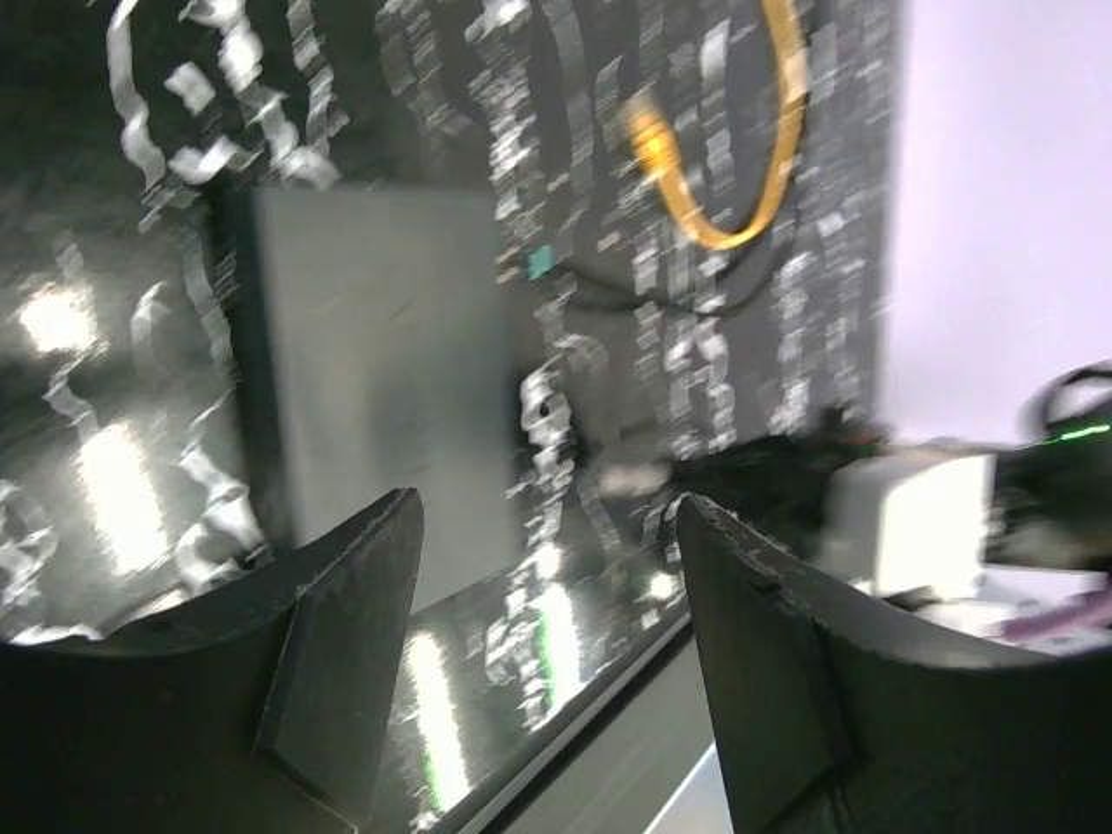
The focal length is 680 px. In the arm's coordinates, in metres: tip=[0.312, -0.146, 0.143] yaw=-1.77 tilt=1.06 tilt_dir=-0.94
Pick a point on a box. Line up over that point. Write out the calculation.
Box: at (374, 365)
Spot straight below the gripper: (296, 446)
Offset right in the image ≈ 0.030 m
Offset up in the image ≈ 0.023 m
Image right, in the arm's axes = (cos(yaw), sin(yaw)) = (cos(-1.77), sin(-1.77)) = (-0.198, -0.980)
Image up, in the arm's axes = (-sin(yaw), cos(yaw)) = (0.980, -0.198)
Move = offset right * image right + offset up * image up = 0.030 * (-0.198, -0.980) + 0.023 * (0.980, -0.198) = (0.017, -0.034) m
Goal = tip + move = (0.312, -0.146) + (0.017, -0.034) = (0.329, -0.180) m
Length of the move = sqrt(0.017^2 + (-0.034)^2) = 0.038 m
Lined up before the move (within 0.02 m)? 0.038 >= 0.02, so no
